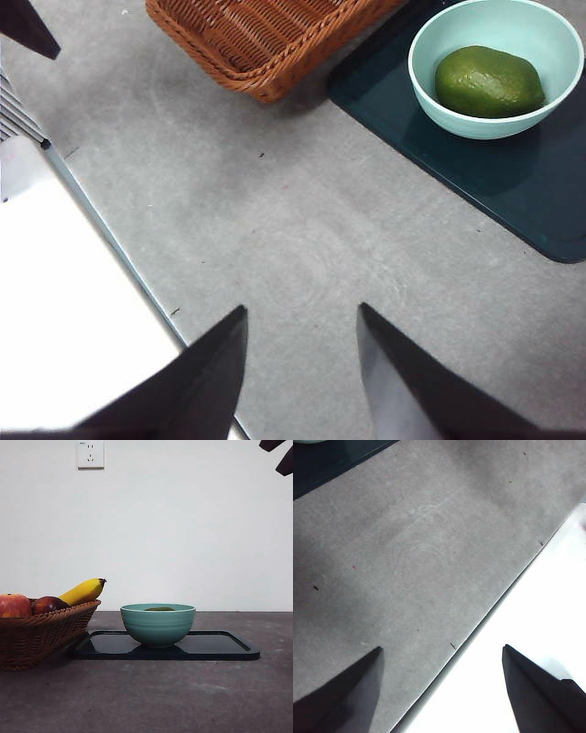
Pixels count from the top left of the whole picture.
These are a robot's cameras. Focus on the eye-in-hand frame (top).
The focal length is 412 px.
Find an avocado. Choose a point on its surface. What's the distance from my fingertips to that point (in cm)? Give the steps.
Where the fingertips would meet: at (303, 318), depth ≈ 12.3 cm
Avocado: at (487, 82), depth ≈ 30.3 cm
Ahead = object depth − fingertip depth = 30.3 − 12.3 = 18.0 cm
Right of the fingertips ≈ 13.6 cm
Down from the fingertips ≈ -13.0 cm
Straight-line distance = √(ahead² + right² + down²) = √(18.0² + 13.6² + (-13.0)²) = 26.0 cm
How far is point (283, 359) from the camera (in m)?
0.31
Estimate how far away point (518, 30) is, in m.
0.33
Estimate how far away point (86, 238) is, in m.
0.39
